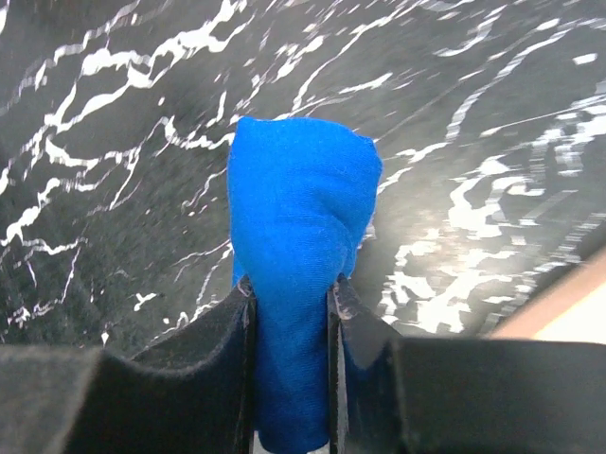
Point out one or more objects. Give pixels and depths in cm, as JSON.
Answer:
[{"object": "blue underwear", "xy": [299, 208], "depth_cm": 12.4}, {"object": "table", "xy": [58, 170], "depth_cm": 27.5}]

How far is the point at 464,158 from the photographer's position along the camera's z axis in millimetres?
218

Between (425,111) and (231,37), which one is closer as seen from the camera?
(425,111)

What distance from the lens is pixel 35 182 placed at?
10.93 inches

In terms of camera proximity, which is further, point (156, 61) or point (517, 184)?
point (156, 61)

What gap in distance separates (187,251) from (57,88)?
0.148 m

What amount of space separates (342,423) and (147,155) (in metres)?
0.224

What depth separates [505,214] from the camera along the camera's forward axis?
8.30 inches

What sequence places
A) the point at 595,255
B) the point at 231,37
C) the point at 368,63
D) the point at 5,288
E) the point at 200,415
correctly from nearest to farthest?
the point at 200,415
the point at 595,255
the point at 368,63
the point at 231,37
the point at 5,288

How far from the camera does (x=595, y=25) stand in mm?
208

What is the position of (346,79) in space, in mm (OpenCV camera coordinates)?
(25, -85, 236)

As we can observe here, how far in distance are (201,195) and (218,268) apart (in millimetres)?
45

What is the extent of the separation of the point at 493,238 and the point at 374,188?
104 millimetres

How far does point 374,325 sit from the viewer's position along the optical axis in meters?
0.091

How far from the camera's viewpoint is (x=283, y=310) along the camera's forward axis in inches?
4.49

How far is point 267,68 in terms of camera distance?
248 millimetres

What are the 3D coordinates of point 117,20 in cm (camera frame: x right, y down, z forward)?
(-12.2, -13.6, 27.4)

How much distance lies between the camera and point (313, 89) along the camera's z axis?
0.240m
